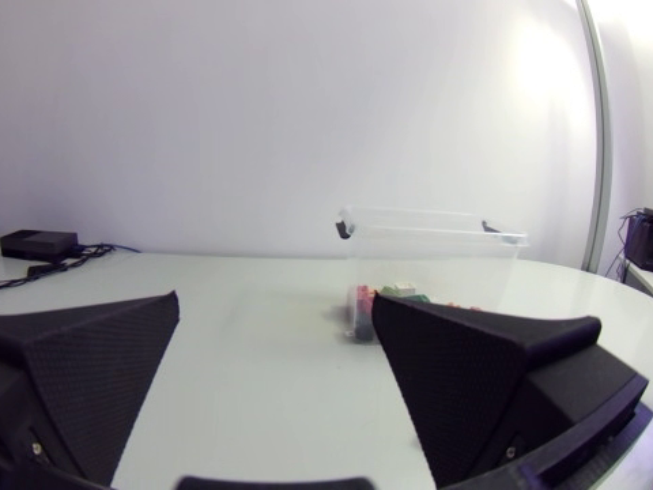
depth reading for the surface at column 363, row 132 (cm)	76.6
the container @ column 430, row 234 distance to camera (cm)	37.2
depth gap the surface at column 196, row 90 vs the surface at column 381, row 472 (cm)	43.1
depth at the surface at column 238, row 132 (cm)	70.6
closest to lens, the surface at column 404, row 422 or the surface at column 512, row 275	surface at column 404, row 422
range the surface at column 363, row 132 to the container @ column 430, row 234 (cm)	48.3
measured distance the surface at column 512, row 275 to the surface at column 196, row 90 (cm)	98.4
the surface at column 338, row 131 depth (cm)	75.3
